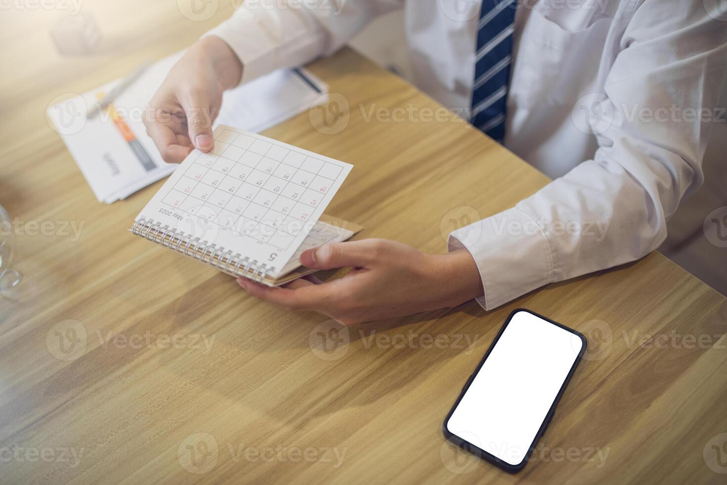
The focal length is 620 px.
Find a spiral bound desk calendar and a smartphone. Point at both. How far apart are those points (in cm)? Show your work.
Spiral bound desk calendar: pixel (248, 206), depth: about 48.8 cm
Smartphone: pixel (515, 390), depth: about 46.4 cm
Difference in the image plane: about 24.7 cm
Depth difference = 48.8 - 46.4 = 2.4 cm
Straight-line distance = sqrt(difference in the image plane^2 + depth difference^2) = sqrt(24.7^2 + 2.4^2) = 24.8 cm
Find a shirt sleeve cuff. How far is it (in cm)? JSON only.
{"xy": [506, 255], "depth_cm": 51.1}
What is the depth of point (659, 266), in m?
0.521
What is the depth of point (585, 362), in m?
0.480
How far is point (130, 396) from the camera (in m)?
0.490
